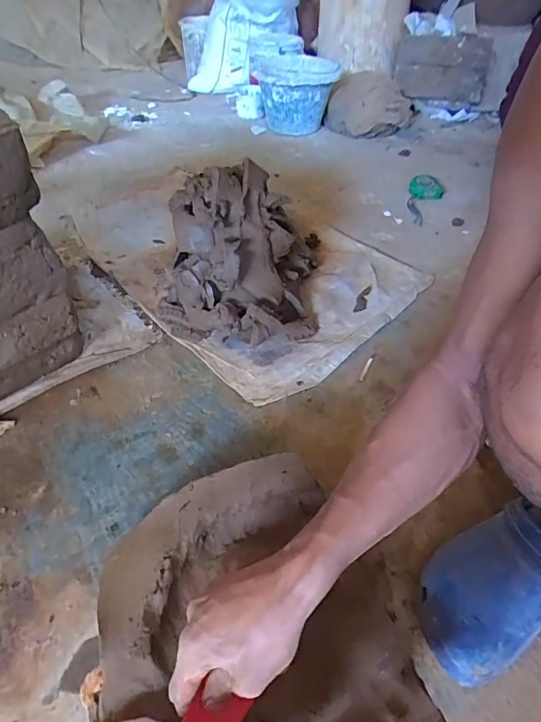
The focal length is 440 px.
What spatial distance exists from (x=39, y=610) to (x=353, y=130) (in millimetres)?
1281

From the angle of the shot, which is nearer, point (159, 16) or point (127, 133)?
point (127, 133)

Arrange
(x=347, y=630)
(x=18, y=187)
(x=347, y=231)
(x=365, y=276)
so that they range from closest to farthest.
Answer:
(x=347, y=630), (x=18, y=187), (x=365, y=276), (x=347, y=231)

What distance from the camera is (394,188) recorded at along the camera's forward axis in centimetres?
107.6

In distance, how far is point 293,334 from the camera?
71.6cm

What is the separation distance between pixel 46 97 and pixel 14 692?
1492 mm

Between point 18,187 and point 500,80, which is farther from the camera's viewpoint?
point 500,80

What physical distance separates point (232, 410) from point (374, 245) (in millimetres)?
491

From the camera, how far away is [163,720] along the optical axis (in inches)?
14.19

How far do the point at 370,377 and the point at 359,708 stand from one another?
410 millimetres

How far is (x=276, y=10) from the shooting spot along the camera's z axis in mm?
1332

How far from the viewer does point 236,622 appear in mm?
317

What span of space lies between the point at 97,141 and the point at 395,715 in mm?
1374

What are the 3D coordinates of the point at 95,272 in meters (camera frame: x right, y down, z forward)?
(-0.313, -0.158, 0.783)

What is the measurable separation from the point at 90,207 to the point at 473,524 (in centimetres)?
94.0

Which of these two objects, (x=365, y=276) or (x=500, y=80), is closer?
(x=365, y=276)

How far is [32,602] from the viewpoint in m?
0.457

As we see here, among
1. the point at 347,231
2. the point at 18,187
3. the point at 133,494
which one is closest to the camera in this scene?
the point at 18,187

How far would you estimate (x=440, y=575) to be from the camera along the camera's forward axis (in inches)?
17.40

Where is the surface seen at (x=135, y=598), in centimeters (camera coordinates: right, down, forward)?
(-12.4, 21.9, 40.5)

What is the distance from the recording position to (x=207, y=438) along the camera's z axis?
1.953 ft

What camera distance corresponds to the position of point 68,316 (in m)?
0.601

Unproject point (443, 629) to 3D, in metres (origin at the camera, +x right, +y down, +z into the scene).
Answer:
(0.163, 0.251, 0.411)
